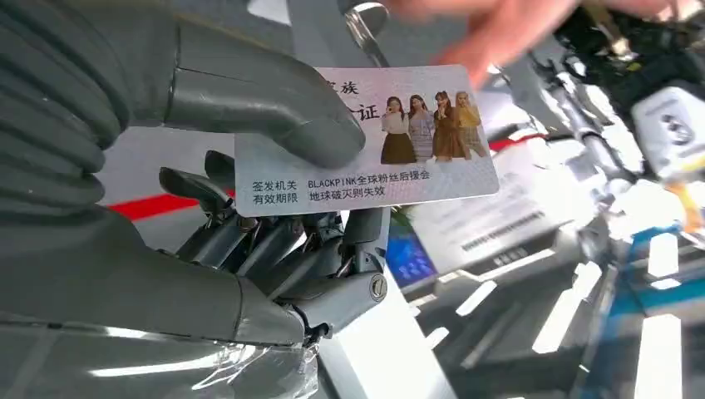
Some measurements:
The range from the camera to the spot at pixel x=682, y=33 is 137 cm.
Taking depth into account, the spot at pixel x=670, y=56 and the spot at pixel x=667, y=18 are 17 cm apart.
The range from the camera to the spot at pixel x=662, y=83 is 135 cm.
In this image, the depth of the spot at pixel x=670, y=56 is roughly 134 cm.
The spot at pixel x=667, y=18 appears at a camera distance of 139 cm.
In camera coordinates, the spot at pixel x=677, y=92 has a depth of 130 cm.
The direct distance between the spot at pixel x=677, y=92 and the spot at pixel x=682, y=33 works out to 27 cm.
